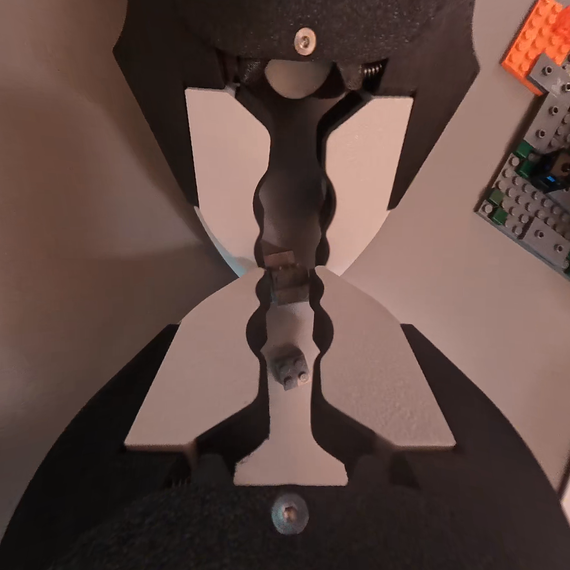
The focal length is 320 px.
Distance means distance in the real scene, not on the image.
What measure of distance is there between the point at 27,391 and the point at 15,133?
12.4 centimetres

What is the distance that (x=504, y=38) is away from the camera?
18.6cm

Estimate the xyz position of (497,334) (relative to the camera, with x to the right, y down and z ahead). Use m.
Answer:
(0.134, 0.032, 0.195)

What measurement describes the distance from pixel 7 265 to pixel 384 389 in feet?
0.586

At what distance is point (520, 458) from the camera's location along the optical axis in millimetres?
59

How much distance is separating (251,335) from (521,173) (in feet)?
0.636

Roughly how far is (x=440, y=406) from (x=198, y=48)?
0.112 metres

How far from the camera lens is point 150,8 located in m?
0.084

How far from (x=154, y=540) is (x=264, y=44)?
110mm

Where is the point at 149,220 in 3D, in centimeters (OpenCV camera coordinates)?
(-6.8, -3.3, 16.3)

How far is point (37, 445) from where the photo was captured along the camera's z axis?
0.521 ft

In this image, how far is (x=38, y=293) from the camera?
0.513 feet

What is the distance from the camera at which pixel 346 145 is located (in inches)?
4.20

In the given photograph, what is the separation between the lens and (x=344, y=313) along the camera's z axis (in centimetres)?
9.9

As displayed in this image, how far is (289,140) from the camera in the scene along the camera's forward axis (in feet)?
0.562

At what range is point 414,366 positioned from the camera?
0.079 meters

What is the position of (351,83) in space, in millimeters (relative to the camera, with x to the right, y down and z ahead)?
(20, -60, 95)

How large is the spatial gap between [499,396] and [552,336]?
53 mm
